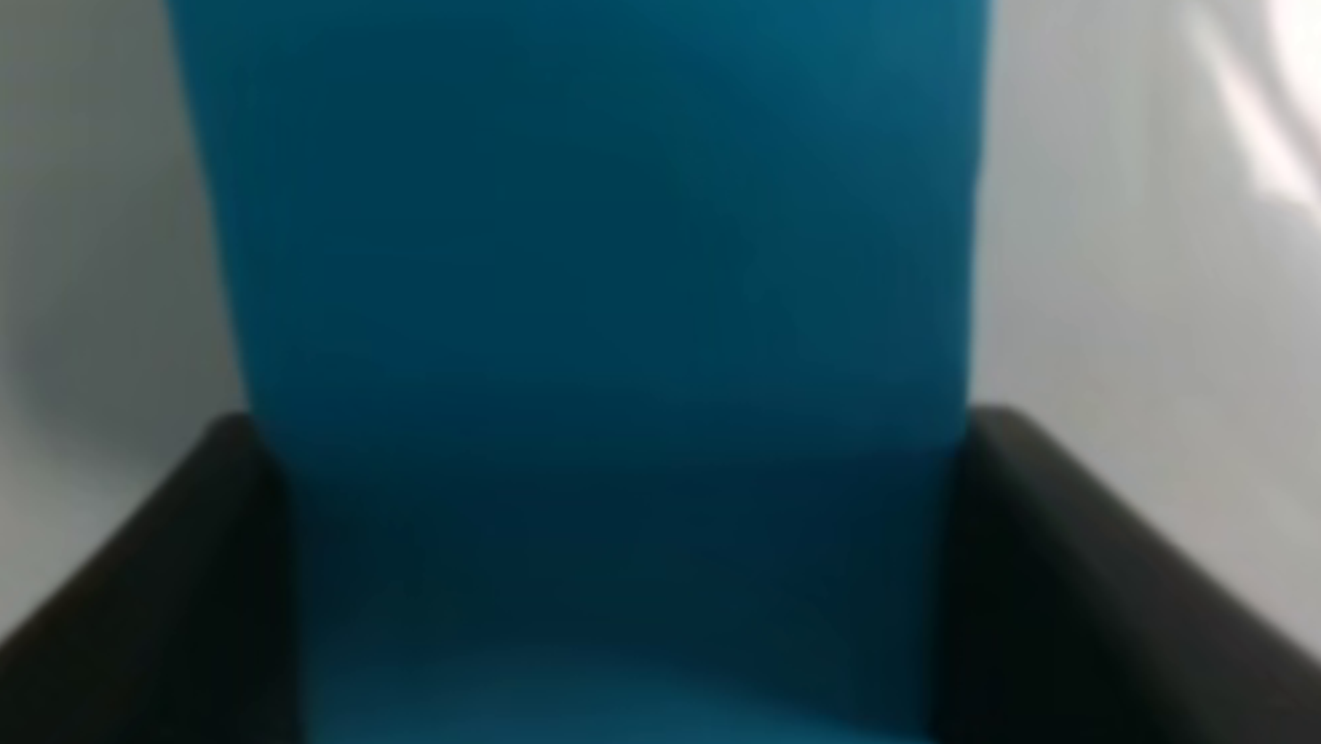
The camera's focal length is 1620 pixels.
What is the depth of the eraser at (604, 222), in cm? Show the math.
True size ≈ 4.7 cm
Edges: (217, 222), (972, 222)
Apparent size = 972 − 217 = 755 px
Depth = focal length × true size ÷ apparent size = 1620 × 4.7 ÷ 755 = 10.1 cm
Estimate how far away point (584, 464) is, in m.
0.108
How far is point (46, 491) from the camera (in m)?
0.155
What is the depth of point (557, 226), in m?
0.102
